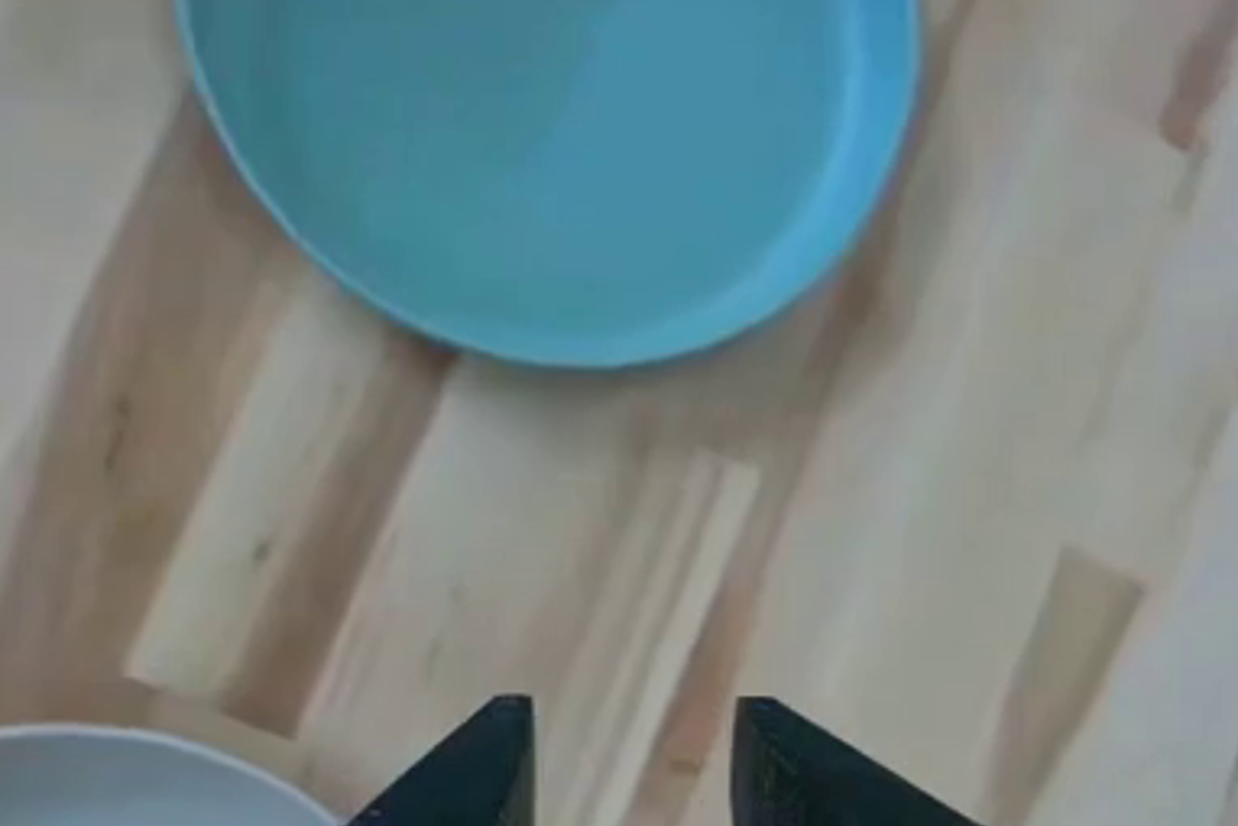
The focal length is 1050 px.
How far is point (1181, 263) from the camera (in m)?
0.317
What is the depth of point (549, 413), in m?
0.276
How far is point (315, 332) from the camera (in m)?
0.264
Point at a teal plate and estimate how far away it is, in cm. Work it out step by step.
Position in the image: (568, 153)
Edges: (241, 170), (889, 170)
Span in pixels = 889 - 241 = 648 px
True span ~ 16.7 cm
Depth = focal length * true span / span in pixels = 1050 * 16.7 / 648 = 27.1 cm
